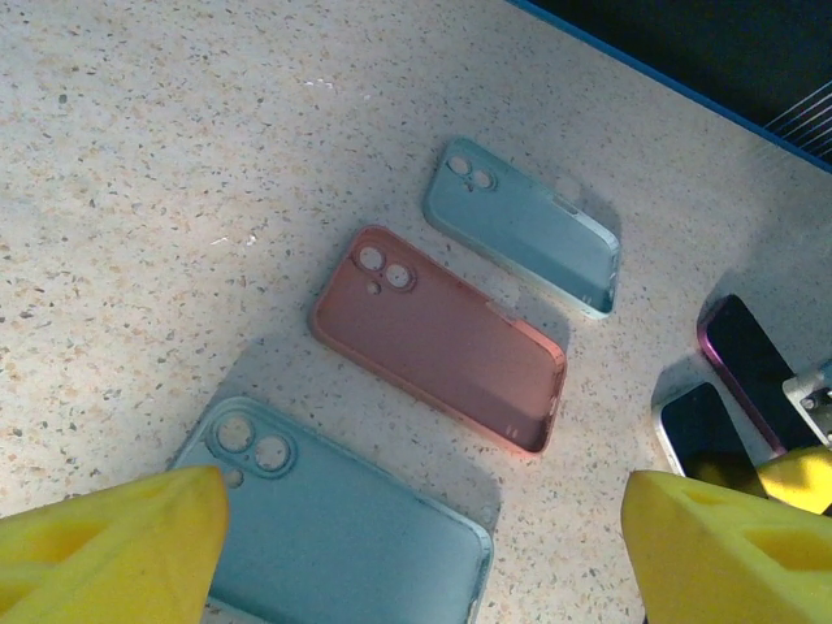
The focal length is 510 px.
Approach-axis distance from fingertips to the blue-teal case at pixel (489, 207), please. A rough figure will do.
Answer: 0.26 meters along the approach axis.
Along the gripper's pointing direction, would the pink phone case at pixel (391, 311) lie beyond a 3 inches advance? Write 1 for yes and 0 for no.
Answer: 1
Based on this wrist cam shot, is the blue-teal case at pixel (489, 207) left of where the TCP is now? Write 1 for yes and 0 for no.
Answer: 0
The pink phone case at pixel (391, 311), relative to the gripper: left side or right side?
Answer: Looks like left.
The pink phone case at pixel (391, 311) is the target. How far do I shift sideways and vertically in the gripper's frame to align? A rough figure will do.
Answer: You'd move 0.02 meters left and 0.05 meters down.
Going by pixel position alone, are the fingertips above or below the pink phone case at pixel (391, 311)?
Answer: The fingertips appear below the pink phone case at pixel (391, 311) in the picture.
